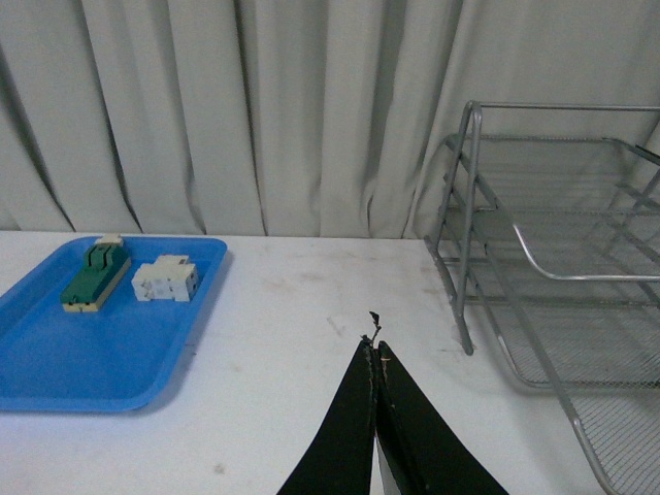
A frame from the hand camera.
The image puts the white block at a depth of 582mm.
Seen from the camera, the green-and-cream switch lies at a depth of 599mm.
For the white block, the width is 90mm.
